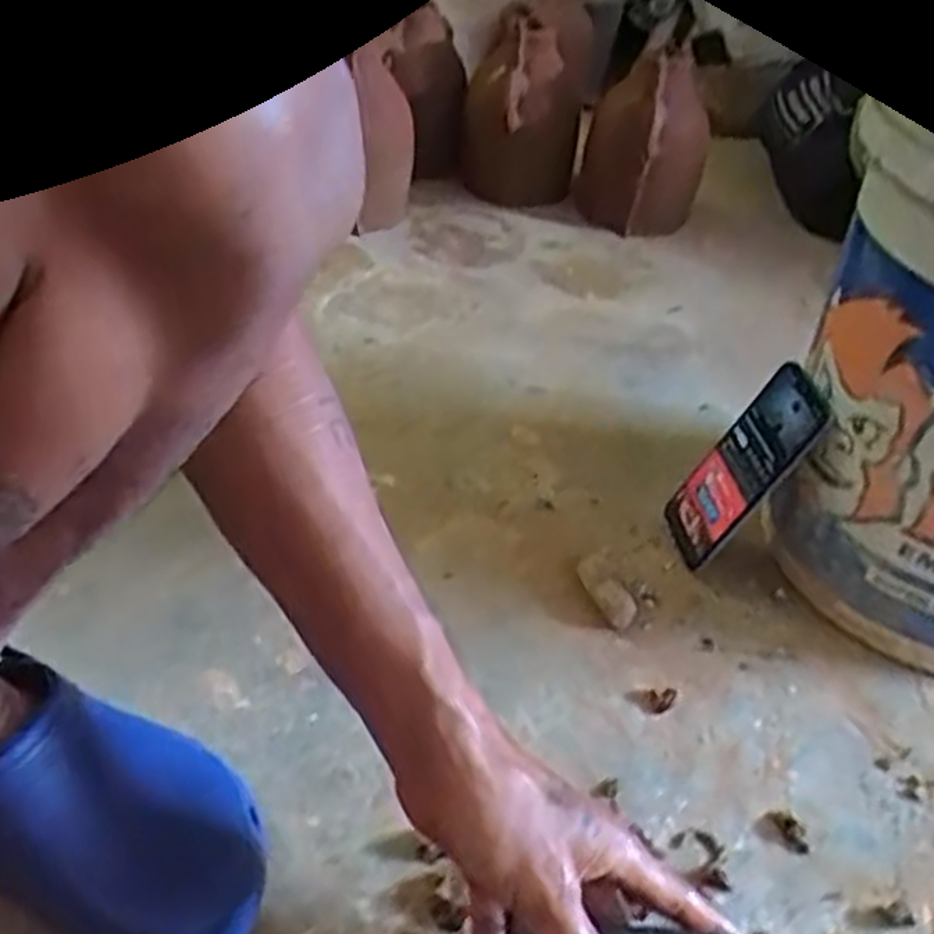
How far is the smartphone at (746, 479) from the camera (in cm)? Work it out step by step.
Edge pixels: (815, 384), (676, 547)
Physical size parallel to the image plane ≈ 16.2 cm
Apparent size = sqrt((815 - 676)^2 + (547 - 384)^2) = 214 px
Focal length ≈ 950 px
Distance from the camera = focal length * physical size / apparent size = 950 * 16.2 / 214 = 71.9 cm
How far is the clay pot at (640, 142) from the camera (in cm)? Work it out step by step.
Edge pixels: (679, 50), (627, 236)
Physical size parallel to the image plane ≈ 23.6 cm
Apparent size = sqrt((679 - 627)^2 + (236 - 50)^2) = 193 px
Distance from the camera = focal length * physical size / apparent size = 950 * 23.6 / 193 = 116.2 cm
